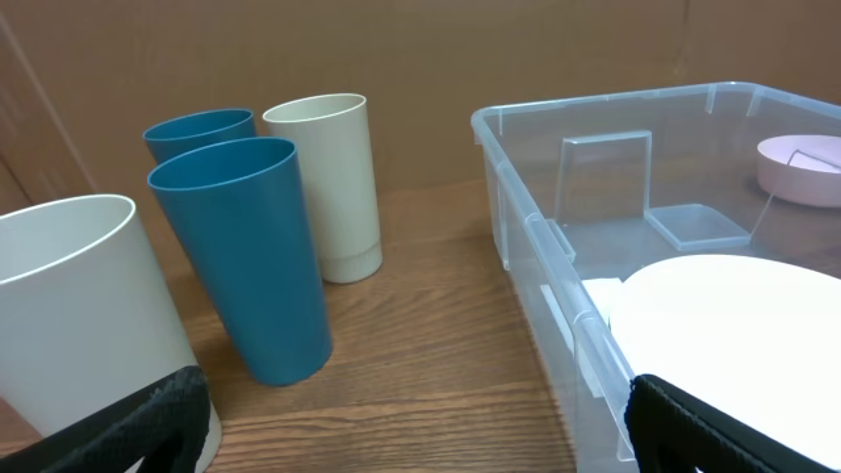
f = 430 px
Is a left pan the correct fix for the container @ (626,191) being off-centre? no
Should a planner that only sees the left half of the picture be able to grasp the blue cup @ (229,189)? yes
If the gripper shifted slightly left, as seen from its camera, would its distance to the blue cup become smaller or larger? smaller
